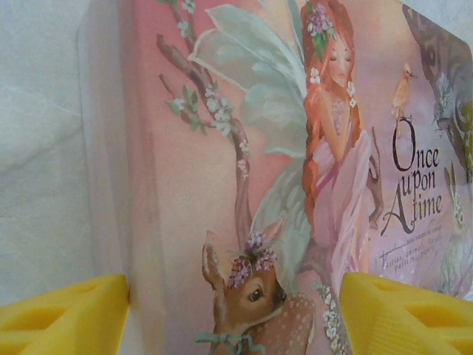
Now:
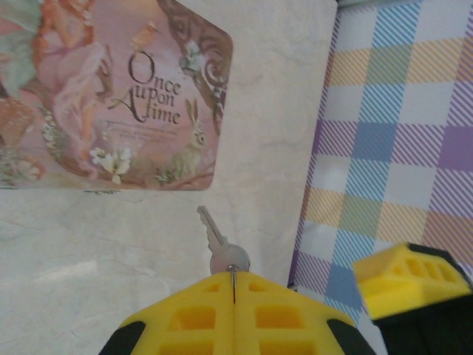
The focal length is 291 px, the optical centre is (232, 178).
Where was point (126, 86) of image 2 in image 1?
[394, 184]
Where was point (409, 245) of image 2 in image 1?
moved
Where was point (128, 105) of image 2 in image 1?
[398, 214]
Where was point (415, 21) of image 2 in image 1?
out of view
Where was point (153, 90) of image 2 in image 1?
[416, 174]
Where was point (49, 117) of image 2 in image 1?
[329, 297]
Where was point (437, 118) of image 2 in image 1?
out of view
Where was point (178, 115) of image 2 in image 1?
[440, 198]
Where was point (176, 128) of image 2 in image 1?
[439, 219]
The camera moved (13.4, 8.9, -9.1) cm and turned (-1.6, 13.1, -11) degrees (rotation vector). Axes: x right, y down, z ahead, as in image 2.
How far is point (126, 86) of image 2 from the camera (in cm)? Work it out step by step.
Same point in image 1: (394, 184)
Lens distortion: small
With the camera's turn undone = (394, 184) rotated by (1.6, -13.1, 11) degrees = (313, 198)
Parallax in x = 313 − 126 = 187 px
Pixels from centre = 313 − 232 = 81 px
Depth = (focal length × move right − pixels from centre × move ahead) / parallax = (291 × 13.4 − 81 × (-9.1)) / 187 = (3899.4 − (-737.1)) / 187 = 4636.5 / 187 = 24.8 cm
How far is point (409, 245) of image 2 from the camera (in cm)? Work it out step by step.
Same point in image 1: it moved, so can't triangulate
Depth by eye ≈ 16.2 cm
